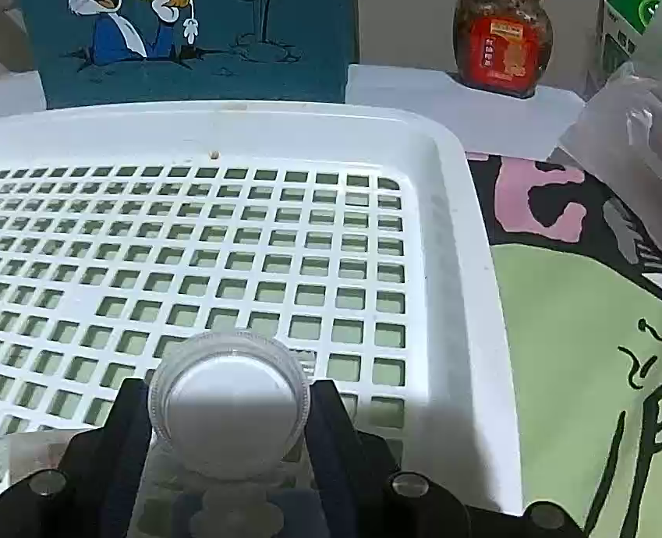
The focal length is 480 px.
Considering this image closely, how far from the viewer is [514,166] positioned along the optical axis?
26.3 cm

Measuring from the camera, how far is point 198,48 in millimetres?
317

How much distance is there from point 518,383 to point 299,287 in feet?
0.31

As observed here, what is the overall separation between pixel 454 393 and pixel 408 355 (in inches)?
1.12

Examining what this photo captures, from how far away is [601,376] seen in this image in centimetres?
17.1

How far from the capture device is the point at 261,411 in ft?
0.39

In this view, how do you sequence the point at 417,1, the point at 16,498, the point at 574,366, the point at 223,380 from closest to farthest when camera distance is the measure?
the point at 16,498
the point at 223,380
the point at 574,366
the point at 417,1

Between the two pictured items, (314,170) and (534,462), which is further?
(314,170)

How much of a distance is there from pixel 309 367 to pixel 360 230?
0.07 meters

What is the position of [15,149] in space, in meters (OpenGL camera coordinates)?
(-0.199, 0.079, -0.252)

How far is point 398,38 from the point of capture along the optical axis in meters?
0.40

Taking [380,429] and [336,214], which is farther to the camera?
[336,214]

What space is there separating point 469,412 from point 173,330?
4.24 inches

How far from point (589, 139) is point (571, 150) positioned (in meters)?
0.02

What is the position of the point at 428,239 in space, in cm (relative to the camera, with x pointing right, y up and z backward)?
(4.3, 1.2, -20.6)

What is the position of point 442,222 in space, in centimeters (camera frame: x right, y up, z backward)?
(4.6, 1.9, -19.3)

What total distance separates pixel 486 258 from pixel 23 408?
0.17 metres

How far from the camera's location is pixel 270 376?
0.12 m

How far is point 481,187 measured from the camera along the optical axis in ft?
0.82

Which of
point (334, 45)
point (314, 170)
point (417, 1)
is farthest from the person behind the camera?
point (417, 1)

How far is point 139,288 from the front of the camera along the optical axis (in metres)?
0.18

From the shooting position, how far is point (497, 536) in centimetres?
7.3

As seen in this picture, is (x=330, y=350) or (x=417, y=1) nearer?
(x=330, y=350)
